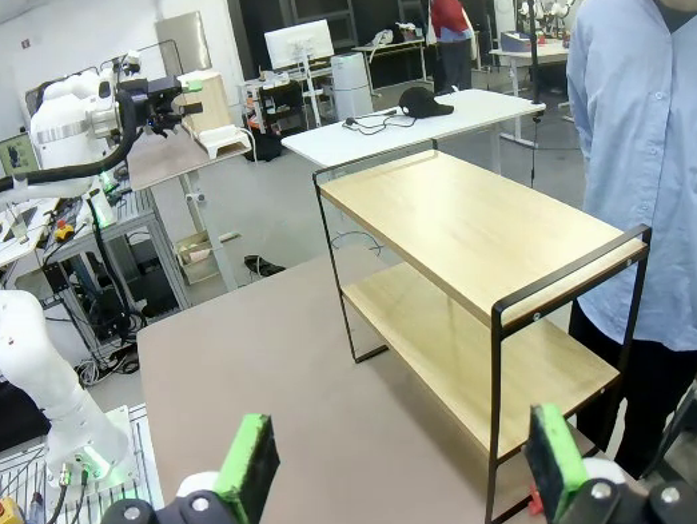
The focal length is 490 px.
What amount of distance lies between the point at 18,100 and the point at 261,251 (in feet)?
13.718

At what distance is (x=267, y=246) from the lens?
3167 mm

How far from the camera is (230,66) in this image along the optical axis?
5.502 meters

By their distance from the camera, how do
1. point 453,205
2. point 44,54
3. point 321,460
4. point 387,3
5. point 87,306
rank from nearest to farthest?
point 453,205 < point 321,460 < point 87,306 < point 44,54 < point 387,3

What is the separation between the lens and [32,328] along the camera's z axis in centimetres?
71.2

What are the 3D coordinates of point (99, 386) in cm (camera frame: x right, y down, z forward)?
(-133.5, 65.6, 231.8)

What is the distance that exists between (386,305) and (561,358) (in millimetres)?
277

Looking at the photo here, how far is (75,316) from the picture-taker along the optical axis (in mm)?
2335

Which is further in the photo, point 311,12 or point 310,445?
point 311,12

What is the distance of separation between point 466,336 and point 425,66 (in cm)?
575.7

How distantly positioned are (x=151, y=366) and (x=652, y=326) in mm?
982

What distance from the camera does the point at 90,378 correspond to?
93.36 inches

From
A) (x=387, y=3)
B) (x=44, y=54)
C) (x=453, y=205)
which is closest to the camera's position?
(x=453, y=205)

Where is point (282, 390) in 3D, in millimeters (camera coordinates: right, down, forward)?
(-118, 228, 841)

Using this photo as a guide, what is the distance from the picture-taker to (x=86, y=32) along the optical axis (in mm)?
4701

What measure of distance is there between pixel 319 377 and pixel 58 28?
580.0cm

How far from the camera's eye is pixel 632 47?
20.49 inches

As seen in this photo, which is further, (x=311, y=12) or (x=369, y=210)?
(x=311, y=12)

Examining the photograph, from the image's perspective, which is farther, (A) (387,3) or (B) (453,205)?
(A) (387,3)

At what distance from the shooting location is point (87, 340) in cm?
240.6

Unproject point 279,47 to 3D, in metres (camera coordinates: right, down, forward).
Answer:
(-0.613, -1.897, 4.010)

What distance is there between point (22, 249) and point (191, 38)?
3964 mm

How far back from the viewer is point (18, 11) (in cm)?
421.7
